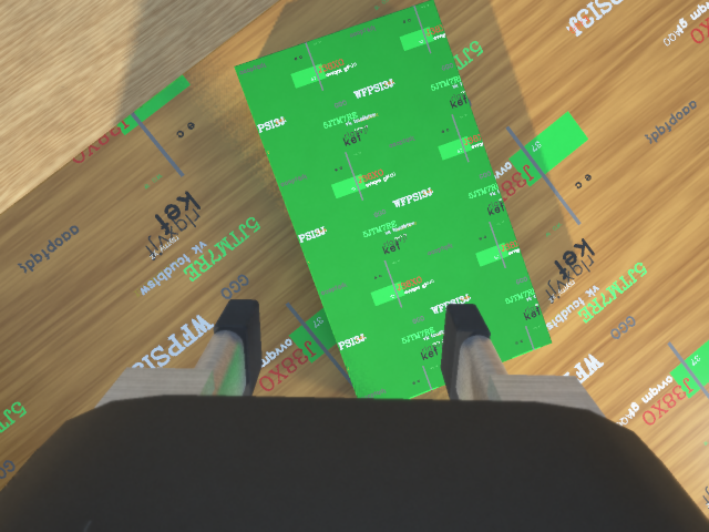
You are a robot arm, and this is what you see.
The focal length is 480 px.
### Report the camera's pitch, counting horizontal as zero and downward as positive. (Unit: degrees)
~85 degrees

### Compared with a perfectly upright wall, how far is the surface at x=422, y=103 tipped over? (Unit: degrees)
~90 degrees

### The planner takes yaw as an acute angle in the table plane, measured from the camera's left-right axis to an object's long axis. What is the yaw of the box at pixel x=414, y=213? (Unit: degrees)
~70 degrees

